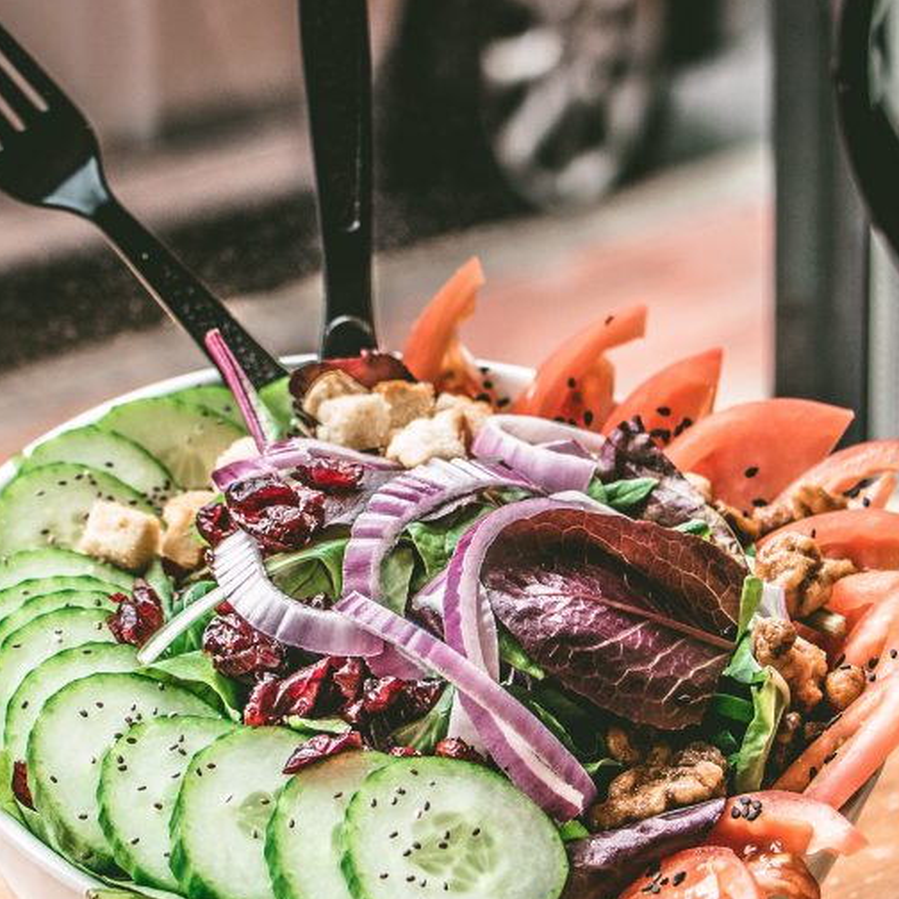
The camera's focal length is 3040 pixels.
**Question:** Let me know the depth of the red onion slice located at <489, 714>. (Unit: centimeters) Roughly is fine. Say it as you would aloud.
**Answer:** Fifty-nine centimetres.

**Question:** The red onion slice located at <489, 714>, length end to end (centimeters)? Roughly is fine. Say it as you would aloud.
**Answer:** Six centimetres.

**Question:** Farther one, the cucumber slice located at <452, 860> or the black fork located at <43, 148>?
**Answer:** The black fork.

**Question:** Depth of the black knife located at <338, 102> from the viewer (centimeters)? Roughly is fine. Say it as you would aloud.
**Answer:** Seventy-one centimetres.

